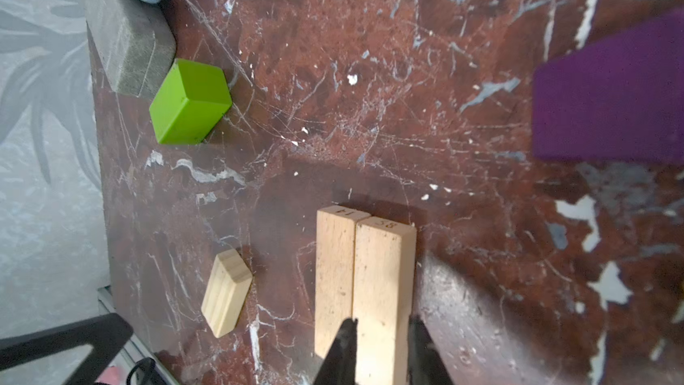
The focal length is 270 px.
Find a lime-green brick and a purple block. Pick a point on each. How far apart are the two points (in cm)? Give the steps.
Lime-green brick: pixel (192, 101), depth ≈ 17.8 cm
Purple block: pixel (668, 93), depth ≈ 5.7 cm
Gap in the image plane ≈ 18.3 cm
Depth gap = 17.8 − 5.7 = 12.1 cm
Straight-line distance = √(gap in the image plane² + depth gap²) = √(18.3² + 12.1²) = 21.9 cm
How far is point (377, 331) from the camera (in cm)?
12.2
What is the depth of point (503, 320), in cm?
10.7
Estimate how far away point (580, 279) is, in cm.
9.2
